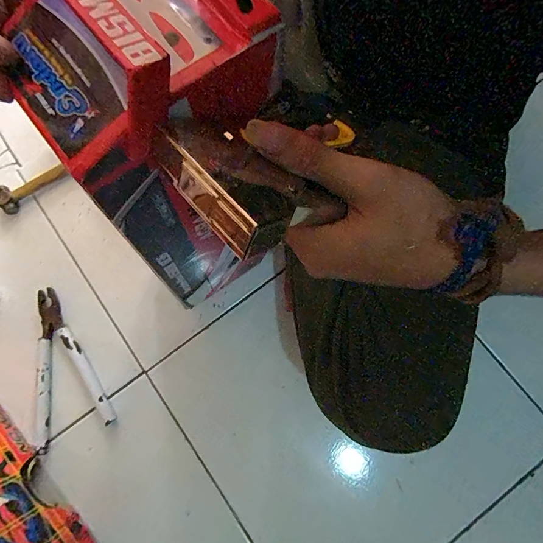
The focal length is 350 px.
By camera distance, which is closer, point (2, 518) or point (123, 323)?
point (2, 518)

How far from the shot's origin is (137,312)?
0.523 metres

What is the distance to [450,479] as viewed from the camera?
0.458m

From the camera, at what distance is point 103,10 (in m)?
0.162

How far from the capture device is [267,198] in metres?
0.195

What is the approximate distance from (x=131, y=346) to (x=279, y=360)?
21.2 cm

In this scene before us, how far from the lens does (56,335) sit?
0.501 m

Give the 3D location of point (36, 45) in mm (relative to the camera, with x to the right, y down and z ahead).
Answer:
(-128, -122, 192)

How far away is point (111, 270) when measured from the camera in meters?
0.535

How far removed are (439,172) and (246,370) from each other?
1.238ft

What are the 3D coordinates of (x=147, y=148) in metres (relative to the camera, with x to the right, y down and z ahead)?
(-0.065, -0.065, 0.185)

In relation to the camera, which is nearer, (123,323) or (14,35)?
(14,35)

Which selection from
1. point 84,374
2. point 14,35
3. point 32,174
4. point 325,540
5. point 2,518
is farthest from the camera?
point 32,174

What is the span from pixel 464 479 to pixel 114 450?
1.500ft

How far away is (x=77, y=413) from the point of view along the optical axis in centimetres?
48.4

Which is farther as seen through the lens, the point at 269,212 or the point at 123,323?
the point at 123,323

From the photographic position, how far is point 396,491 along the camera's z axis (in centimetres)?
45.6

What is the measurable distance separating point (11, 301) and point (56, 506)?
0.936 feet

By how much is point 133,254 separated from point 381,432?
426mm

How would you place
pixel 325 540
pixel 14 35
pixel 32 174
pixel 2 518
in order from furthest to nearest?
1. pixel 32 174
2. pixel 325 540
3. pixel 2 518
4. pixel 14 35

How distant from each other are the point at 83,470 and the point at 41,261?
30.3 cm

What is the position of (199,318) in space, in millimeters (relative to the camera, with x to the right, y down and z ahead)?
(-104, 67, 510)

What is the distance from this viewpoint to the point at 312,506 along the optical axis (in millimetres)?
458
